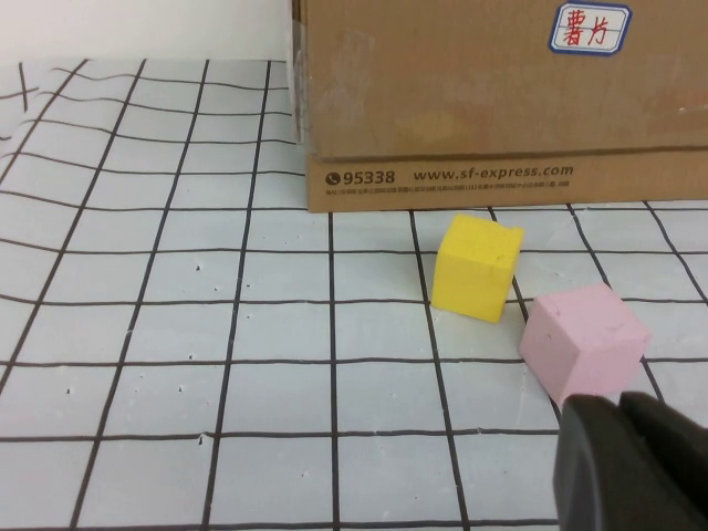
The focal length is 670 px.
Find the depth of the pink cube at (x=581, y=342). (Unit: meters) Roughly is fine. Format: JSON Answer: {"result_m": 0.27}
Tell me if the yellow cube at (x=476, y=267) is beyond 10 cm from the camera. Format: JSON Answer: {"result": true}
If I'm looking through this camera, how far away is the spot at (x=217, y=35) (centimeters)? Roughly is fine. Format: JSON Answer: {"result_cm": 52}
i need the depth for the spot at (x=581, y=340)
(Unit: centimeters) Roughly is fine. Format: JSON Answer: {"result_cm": 27}
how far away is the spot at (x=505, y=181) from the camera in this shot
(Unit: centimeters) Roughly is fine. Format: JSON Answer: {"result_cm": 38}
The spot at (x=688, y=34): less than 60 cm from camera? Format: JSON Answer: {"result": true}
